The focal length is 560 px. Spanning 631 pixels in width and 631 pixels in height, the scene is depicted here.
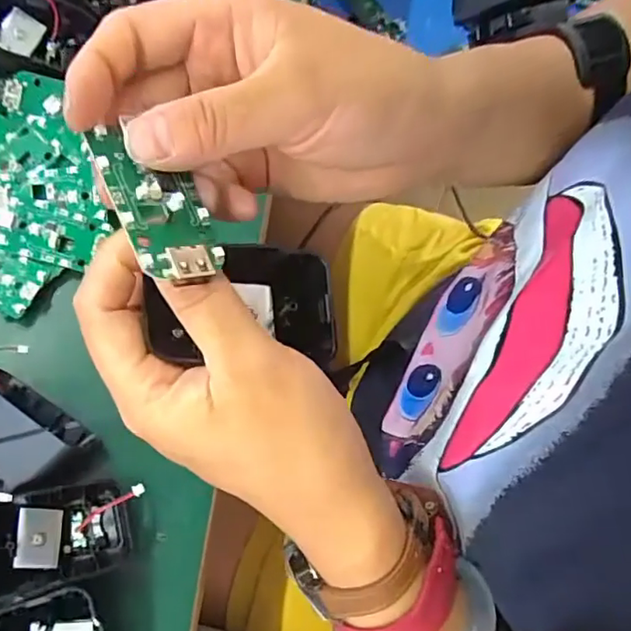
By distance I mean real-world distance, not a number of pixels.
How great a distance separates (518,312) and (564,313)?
0.073 ft

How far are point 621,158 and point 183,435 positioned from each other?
0.184m

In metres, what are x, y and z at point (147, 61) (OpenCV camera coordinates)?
(-0.058, -0.086, 0.196)

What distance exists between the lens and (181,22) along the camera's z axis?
0.193 m

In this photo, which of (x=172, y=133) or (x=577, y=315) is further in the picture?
(x=577, y=315)

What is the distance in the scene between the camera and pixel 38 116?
31.0cm

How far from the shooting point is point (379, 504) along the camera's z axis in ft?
0.595

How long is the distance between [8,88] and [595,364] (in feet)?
1.051

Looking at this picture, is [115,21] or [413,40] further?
[413,40]

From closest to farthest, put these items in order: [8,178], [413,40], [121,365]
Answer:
[121,365], [8,178], [413,40]

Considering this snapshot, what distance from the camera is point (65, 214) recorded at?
0.301m

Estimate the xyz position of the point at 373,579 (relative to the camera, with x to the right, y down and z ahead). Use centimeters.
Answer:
(1.9, 8.8, 18.3)

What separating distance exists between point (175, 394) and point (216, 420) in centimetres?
1.7

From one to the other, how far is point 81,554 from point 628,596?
0.738 feet

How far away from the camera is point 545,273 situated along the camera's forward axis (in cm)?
23.1

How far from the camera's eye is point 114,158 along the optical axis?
18.2 cm

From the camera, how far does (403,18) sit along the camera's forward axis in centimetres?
72.3

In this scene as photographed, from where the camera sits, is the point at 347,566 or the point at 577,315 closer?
the point at 347,566

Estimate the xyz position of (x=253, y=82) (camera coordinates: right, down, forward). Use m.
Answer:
(-0.020, -0.070, 0.181)

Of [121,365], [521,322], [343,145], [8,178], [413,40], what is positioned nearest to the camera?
[121,365]

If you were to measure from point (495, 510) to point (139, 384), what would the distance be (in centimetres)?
12.5

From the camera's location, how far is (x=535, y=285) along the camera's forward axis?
23.3 centimetres

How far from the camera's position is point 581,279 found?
0.696 ft
